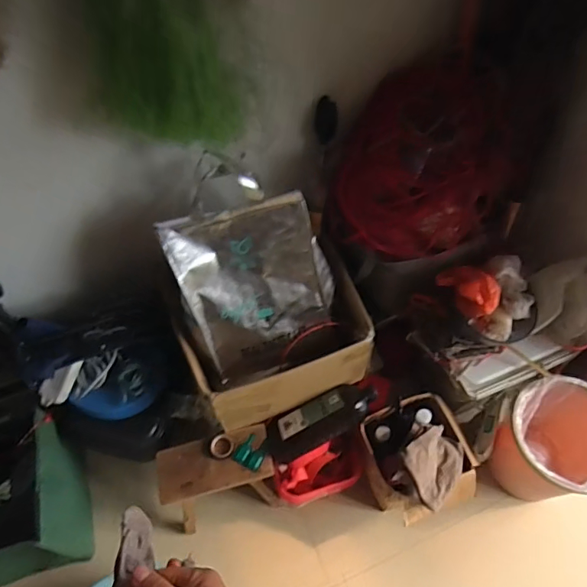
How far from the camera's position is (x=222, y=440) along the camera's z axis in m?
1.074

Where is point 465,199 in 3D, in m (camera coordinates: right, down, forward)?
(0.340, -0.186, 0.929)

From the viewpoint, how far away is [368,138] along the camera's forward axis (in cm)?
101.8

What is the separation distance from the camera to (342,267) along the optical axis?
3.670 feet

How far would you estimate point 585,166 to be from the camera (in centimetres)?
95.4

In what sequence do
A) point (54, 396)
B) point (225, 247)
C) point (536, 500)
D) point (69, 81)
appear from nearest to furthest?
point (69, 81) < point (225, 247) < point (54, 396) < point (536, 500)

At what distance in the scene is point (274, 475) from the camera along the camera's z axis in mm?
1068

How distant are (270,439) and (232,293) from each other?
351mm

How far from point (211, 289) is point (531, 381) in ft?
2.500

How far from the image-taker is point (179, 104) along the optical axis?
67.6 cm

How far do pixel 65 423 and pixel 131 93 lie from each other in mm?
953

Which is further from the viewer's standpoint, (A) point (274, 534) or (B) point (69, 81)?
(A) point (274, 534)

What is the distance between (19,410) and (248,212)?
0.711 metres

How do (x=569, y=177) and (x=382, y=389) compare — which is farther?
(x=382, y=389)

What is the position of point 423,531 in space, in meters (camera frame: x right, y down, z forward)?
(0.325, 0.594, 1.174)

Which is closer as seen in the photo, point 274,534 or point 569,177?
point 569,177

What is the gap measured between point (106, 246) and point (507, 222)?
0.890m

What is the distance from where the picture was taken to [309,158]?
1.057 m

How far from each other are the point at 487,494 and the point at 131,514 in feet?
3.374

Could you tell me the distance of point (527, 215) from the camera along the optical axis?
107.8 cm

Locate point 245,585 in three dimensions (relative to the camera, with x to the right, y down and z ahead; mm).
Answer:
(-116, 708, 1139)

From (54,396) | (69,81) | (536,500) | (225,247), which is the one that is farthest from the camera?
(536,500)

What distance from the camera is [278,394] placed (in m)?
1.018
